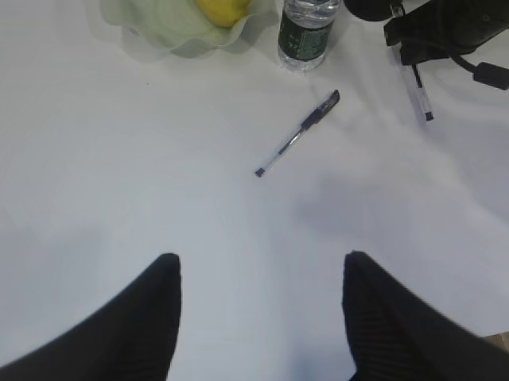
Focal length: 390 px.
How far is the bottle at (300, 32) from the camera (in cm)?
43.8
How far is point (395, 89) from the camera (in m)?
0.50
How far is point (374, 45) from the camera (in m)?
0.52
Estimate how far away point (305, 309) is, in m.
0.40
